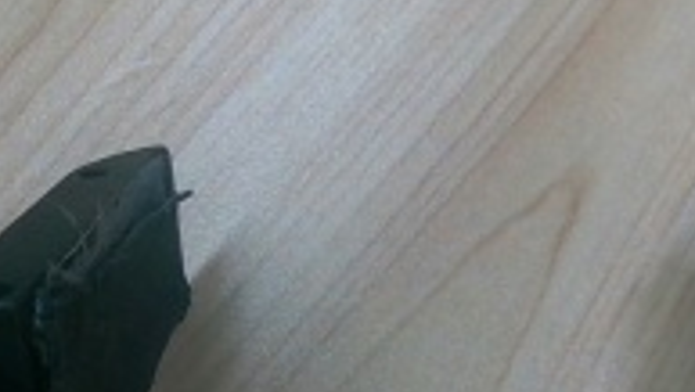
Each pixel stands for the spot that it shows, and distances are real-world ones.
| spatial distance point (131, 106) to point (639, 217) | 76 millimeters |
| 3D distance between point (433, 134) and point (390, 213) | 14 millimeters |
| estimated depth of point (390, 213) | 109 millimeters |
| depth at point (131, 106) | 119 millimeters |
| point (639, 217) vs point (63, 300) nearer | point (63, 300) |
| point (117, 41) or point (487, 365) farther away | point (117, 41) |
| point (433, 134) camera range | 114 millimeters |
